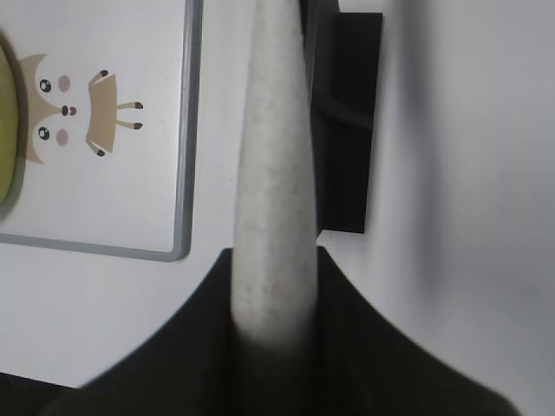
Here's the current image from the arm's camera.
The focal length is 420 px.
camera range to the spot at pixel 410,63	29 cm
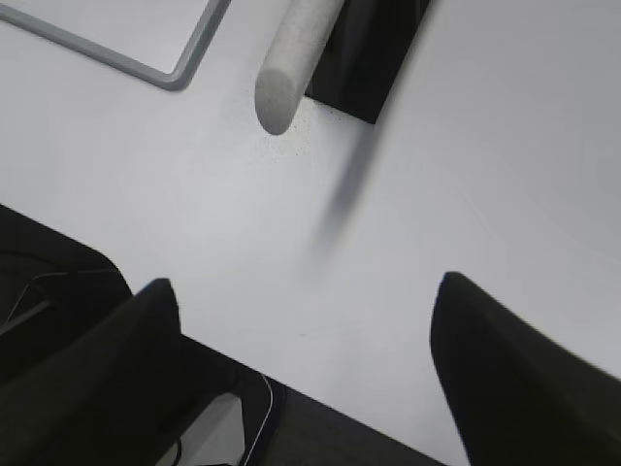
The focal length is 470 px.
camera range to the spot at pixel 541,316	31 cm
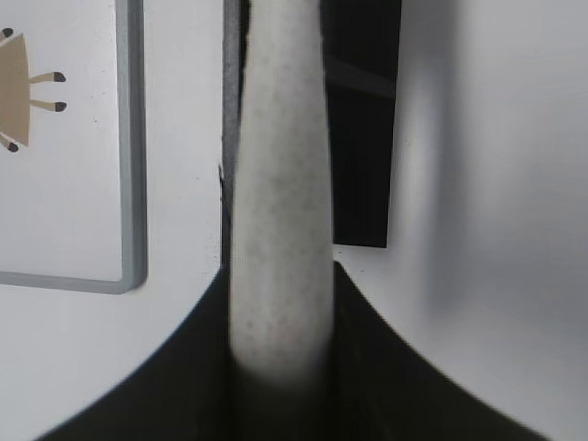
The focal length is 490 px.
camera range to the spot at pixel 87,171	27 cm
